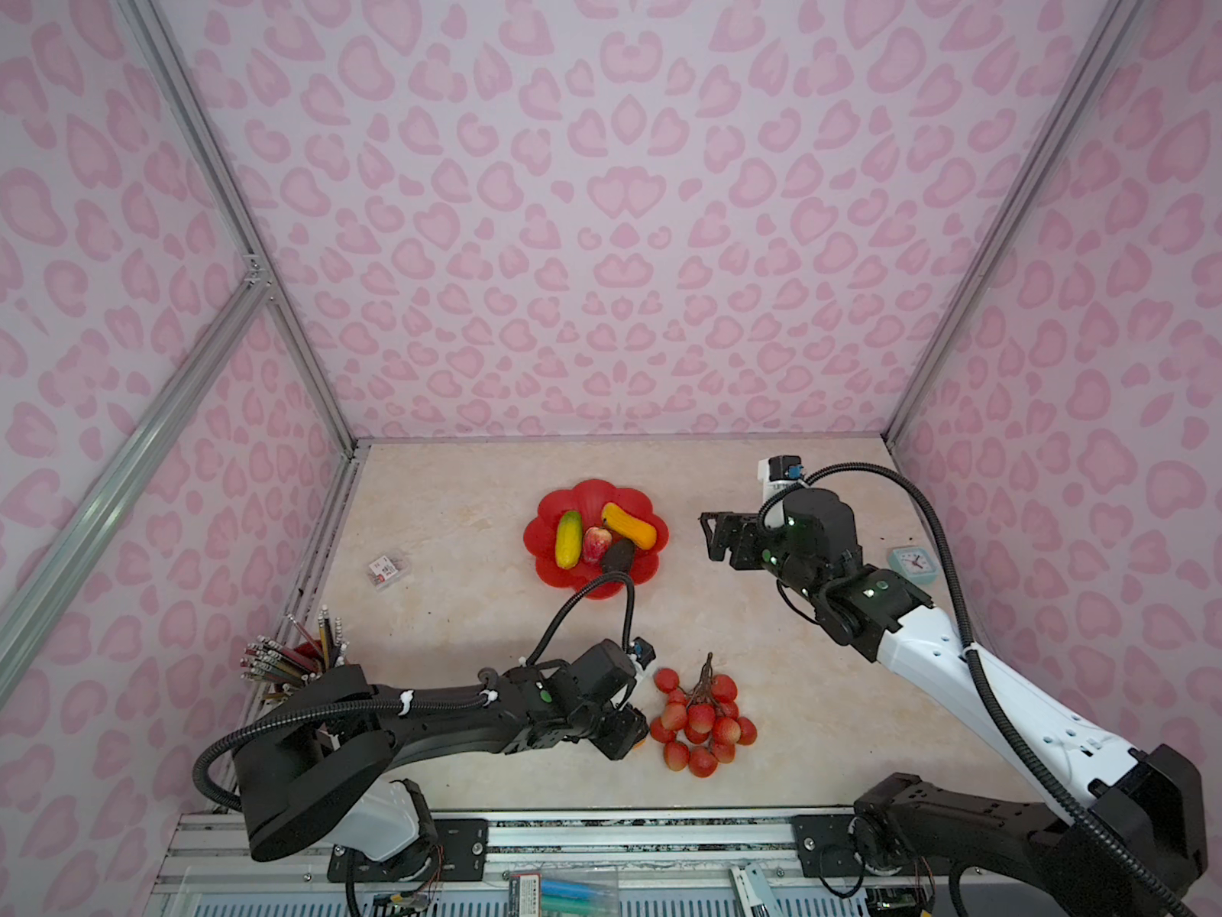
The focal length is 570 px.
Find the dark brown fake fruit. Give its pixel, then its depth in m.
(618, 557), 0.992 m
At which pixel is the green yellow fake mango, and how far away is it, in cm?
(567, 535), 101.8 cm
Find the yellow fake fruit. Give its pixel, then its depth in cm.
(644, 535), 102.1 cm
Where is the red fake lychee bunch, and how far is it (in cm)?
(700, 727), 79.6 cm
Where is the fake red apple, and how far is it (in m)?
(595, 540), 1.016 m
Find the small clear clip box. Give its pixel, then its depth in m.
(382, 571), 0.995 m
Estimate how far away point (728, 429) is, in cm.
125.9
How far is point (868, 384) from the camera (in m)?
1.173
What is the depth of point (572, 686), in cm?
65.8
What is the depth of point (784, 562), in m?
0.654
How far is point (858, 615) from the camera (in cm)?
55.4
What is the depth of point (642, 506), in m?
1.070
